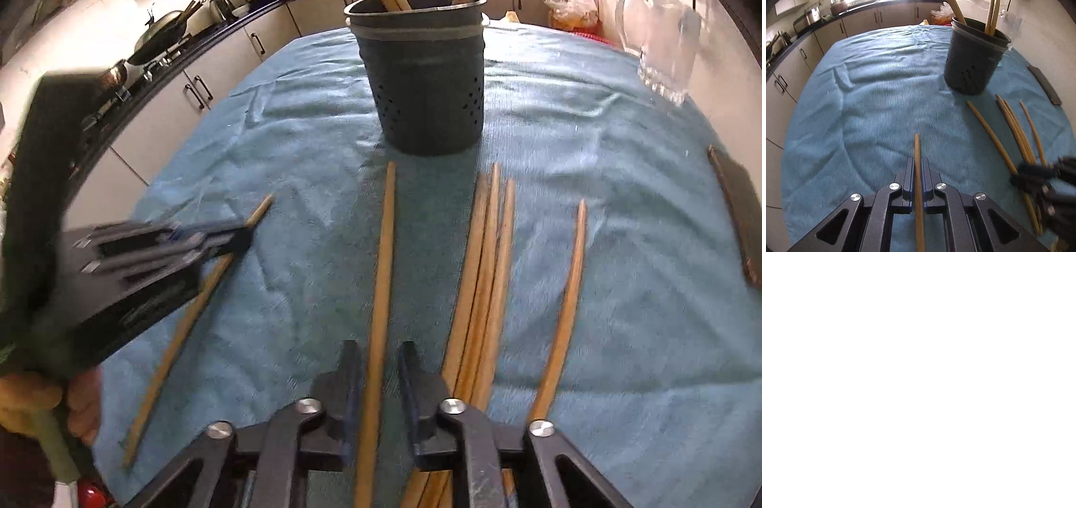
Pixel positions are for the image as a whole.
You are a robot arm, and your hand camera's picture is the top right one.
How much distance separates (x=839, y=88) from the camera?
0.182m

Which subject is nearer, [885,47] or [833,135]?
[833,135]

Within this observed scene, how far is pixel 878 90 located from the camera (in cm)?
17.8

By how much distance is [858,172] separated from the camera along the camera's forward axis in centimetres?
12.0

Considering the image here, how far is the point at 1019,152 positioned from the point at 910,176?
0.156m

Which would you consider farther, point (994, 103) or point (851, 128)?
point (994, 103)

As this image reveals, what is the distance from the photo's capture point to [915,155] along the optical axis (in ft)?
0.425

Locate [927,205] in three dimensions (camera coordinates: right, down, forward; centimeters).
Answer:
(0.4, 4.9, 6.7)

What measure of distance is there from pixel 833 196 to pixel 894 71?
20.9cm

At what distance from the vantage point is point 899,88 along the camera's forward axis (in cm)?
18.1

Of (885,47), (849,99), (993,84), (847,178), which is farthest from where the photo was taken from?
(885,47)

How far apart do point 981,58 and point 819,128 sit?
9.33 inches

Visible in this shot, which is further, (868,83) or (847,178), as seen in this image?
(868,83)

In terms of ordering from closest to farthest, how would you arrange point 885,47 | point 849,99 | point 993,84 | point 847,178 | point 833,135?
1. point 847,178
2. point 833,135
3. point 849,99
4. point 993,84
5. point 885,47

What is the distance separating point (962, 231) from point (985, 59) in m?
0.162

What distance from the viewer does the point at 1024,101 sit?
0.186 meters

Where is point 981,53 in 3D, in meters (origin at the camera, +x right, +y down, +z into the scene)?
(0.070, -0.083, 0.116)

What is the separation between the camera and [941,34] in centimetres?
30.8

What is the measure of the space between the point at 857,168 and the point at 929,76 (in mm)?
172

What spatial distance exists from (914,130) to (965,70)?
103 mm

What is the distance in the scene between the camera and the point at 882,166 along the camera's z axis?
0.411 ft

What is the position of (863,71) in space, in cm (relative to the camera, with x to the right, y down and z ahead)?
(-10.6, -10.3, 20.3)

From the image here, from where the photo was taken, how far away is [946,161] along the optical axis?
0.132 meters
